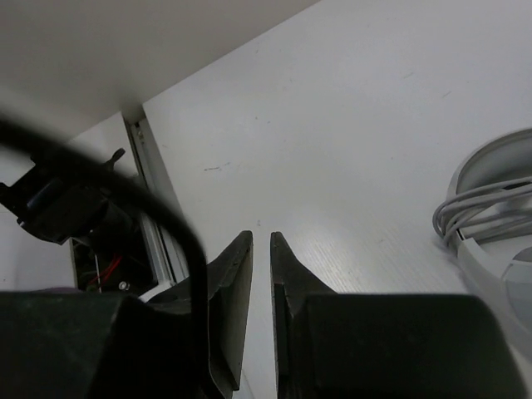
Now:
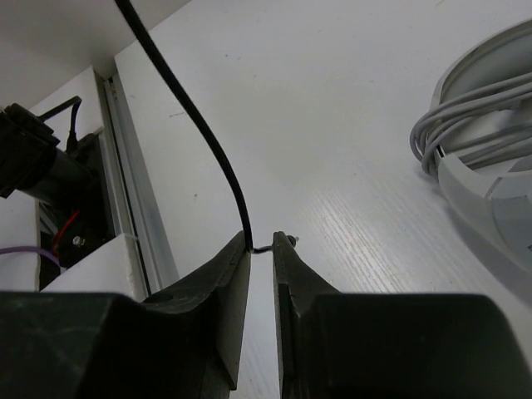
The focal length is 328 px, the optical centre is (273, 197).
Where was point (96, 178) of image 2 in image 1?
[134, 224]
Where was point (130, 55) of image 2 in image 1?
[160, 104]
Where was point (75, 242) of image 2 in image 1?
[121, 286]
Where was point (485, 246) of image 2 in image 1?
[494, 310]
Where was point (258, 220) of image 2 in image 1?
hidden
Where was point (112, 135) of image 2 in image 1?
[143, 178]
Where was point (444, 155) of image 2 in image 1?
[464, 238]
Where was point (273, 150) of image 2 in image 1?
[307, 213]
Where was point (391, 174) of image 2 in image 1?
[413, 242]
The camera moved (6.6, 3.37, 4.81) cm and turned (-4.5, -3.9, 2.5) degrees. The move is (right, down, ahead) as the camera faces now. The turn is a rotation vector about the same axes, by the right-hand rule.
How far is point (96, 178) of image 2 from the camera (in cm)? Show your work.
In image 1: (134, 224)
Lens distortion: small
With the camera's turn undone = (134, 224) rotated by (4.5, 3.9, -2.5) degrees = (161, 203)
Parallax in x = 161 - 96 = 65 px
Pixels from centre = 161 - 273 = -112 px
Depth = (focal length × move right - pixels from centre × move ahead) / parallax = (328 × 6.6 - (-112) × 4.81) / 65 = (2164.8 - (-538.72)) / 65 = 2703.52 / 65 = 41.6 cm
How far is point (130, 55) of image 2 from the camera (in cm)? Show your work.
In image 1: (160, 104)
Lens distortion: small
With the camera's turn undone = (160, 104) rotated by (4.5, 3.9, -2.5) degrees = (177, 82)
Parallax in x = 177 - 130 = 47 px
Pixels from centre = 177 - 273 = -96 px
Depth = (focal length × move right - pixels from centre × move ahead) / parallax = (328 × 6.6 - (-96) × 4.81) / 47 = (2164.8 - (-461.76)) / 47 = 2626.56 / 47 = 55.9 cm
